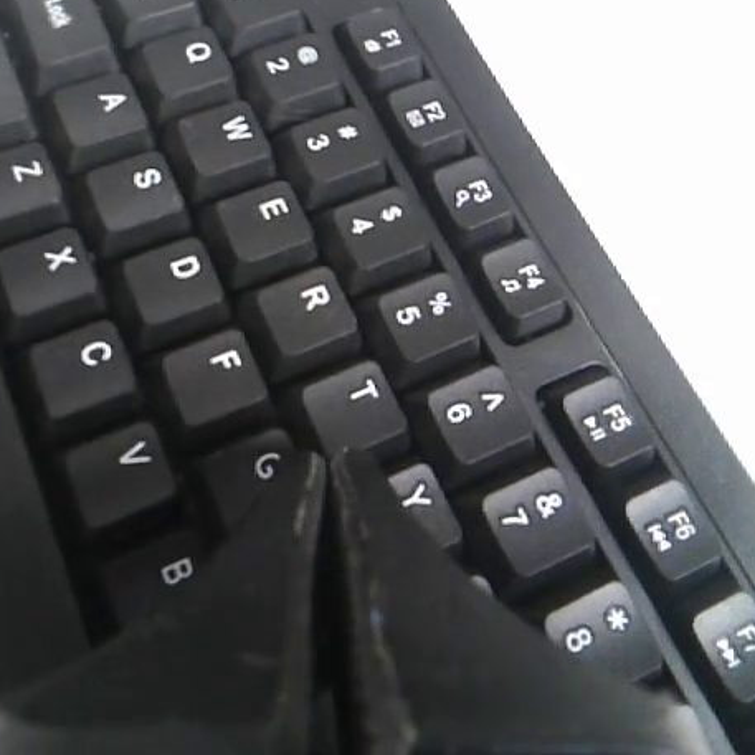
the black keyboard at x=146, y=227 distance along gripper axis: 4.0 cm
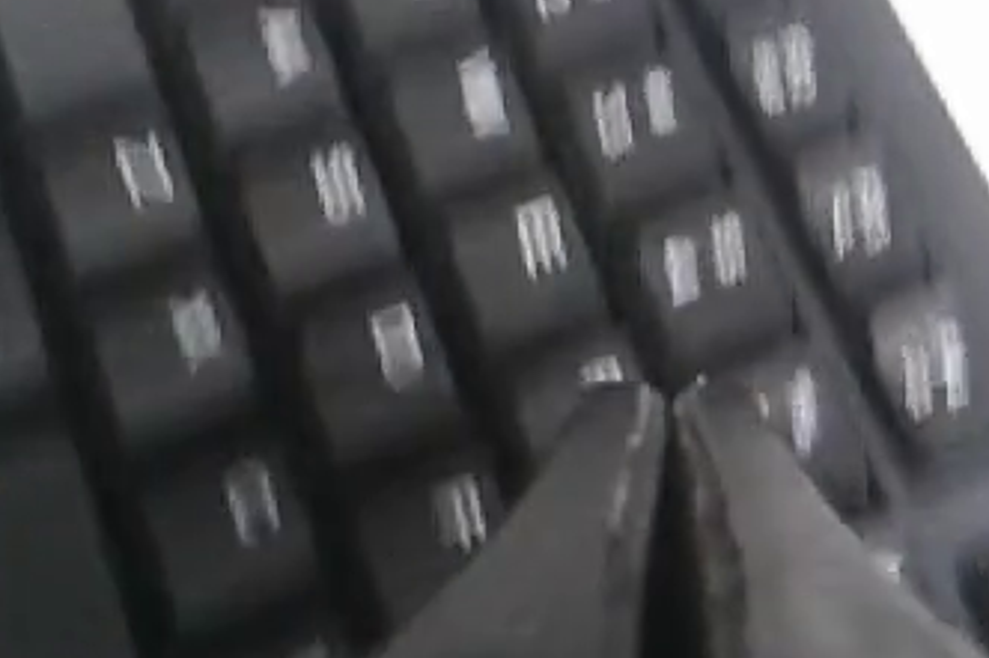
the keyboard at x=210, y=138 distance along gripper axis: 5.7 cm
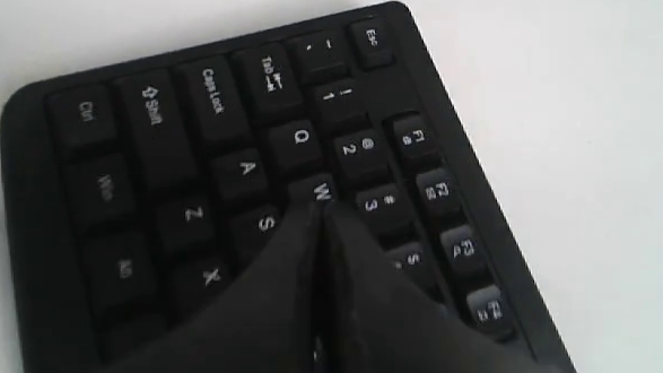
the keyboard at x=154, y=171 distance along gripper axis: 4.7 cm
